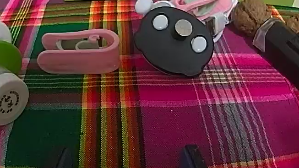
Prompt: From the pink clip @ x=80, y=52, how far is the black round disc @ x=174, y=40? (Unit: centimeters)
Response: 5.4

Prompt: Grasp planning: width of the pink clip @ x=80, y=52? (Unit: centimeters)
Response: 2.6

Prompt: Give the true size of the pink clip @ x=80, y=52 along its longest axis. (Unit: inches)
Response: 1.7

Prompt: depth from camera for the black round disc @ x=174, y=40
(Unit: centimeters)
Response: 15.9

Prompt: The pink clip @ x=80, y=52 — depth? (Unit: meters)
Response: 0.153

